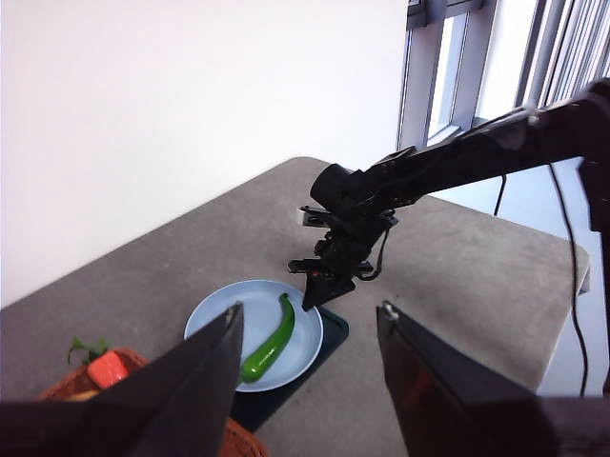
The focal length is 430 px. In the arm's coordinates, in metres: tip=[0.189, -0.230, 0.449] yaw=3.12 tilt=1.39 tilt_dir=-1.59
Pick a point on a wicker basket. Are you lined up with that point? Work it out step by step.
Wicker basket: pixel (240, 443)
Spot straight below the gripper: below the picture
Offset right in the picture ≈ -0.087 m
Offset up in the picture ≈ 0.197 m
Picture right, in the arm's axes = (cos(yaw), sin(yaw)) = (cos(3.12), sin(3.12)) = (-1.000, 0.022)
Picture up, in the arm's axes = (-sin(yaw), cos(yaw)) = (-0.022, -1.000)
Move = offset right · picture right + offset up · picture up = -0.087 · (-1.000, 0.022) + 0.197 · (-0.022, -1.000) = (0.083, -0.199) m
Target = tip + move = (0.189, -0.230) + (0.083, -0.199) = (0.272, -0.429) m
Distance to move = √(0.083² + (-0.199)²) = 0.216 m
Lined up (within 0.02 m)? 0.216 ≥ 0.02, so no
